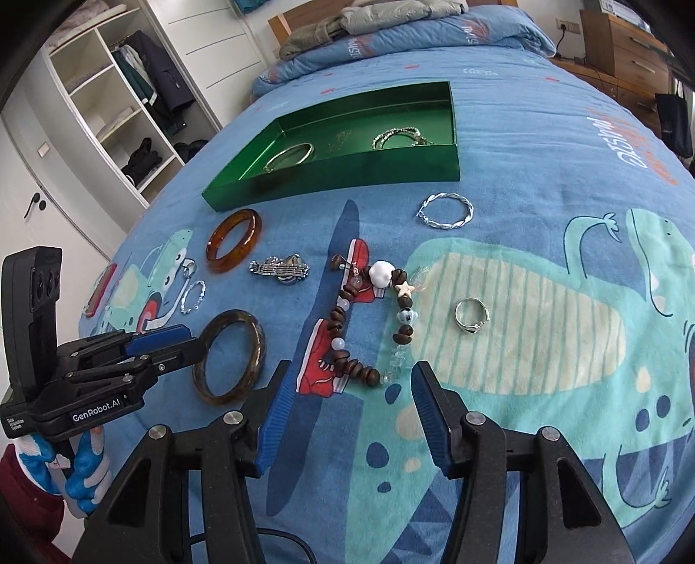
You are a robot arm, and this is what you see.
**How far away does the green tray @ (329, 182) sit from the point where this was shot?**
232 millimeters.

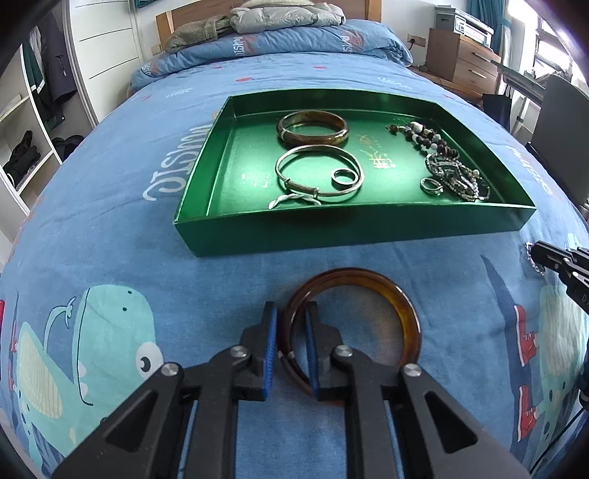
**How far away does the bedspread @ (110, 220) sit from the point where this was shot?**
169 millimeters.

